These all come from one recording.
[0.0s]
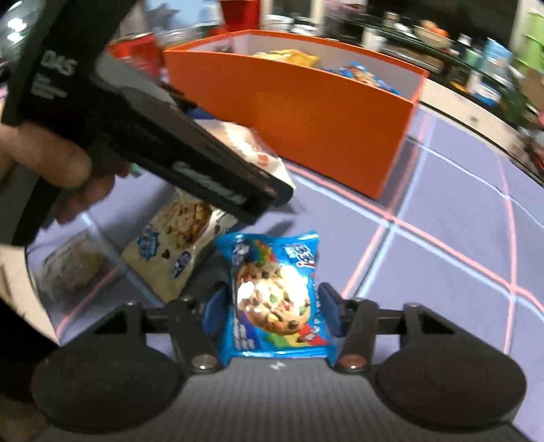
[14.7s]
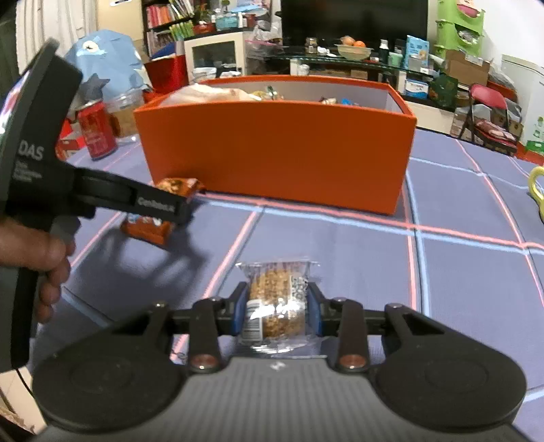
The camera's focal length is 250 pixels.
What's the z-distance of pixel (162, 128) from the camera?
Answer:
23.4 cm
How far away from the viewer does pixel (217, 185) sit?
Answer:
26.9 cm
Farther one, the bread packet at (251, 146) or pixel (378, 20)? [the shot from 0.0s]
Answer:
Pixel (378, 20)
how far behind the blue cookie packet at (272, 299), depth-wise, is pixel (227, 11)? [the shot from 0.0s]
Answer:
125.3 cm
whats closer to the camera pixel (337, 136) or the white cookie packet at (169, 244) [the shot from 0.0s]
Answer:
The white cookie packet at (169, 244)
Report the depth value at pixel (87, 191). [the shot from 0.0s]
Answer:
11.5 cm
